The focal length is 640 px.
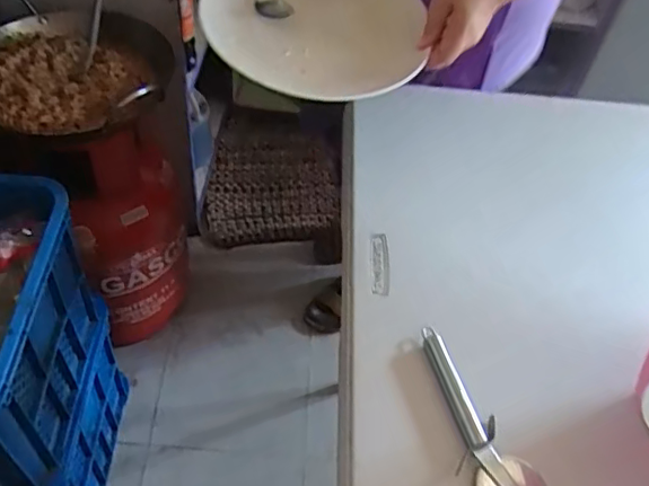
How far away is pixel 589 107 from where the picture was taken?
83.7cm

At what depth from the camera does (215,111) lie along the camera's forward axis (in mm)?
1719

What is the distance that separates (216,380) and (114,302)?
0.994 feet

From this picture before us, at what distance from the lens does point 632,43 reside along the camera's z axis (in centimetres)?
169.6

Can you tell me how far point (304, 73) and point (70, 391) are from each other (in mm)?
637

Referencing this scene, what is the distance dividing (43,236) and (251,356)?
0.700 meters

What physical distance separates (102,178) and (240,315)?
0.524m

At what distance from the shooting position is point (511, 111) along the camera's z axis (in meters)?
0.789

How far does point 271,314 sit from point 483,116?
86.7 cm

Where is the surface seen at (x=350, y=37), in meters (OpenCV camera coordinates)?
(0.029, -0.229, 0.712)

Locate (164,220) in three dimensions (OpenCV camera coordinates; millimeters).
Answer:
(-302, -43, 1206)

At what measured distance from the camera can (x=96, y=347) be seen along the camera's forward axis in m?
1.120

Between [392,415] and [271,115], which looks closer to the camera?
[392,415]

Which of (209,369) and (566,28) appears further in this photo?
(566,28)

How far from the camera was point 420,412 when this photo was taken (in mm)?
582

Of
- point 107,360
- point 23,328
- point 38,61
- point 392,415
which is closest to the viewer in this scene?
point 392,415

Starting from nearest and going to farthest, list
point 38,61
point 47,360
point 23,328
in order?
point 23,328 < point 47,360 < point 38,61

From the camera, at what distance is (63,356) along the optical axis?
3.151ft

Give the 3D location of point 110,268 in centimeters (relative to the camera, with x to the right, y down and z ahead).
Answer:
(-38.6, 4.7, 115.3)

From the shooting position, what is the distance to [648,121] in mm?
845

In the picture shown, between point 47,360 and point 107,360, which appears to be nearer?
point 47,360

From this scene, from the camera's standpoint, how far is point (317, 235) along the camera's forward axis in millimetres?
1677

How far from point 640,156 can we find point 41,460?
891 millimetres
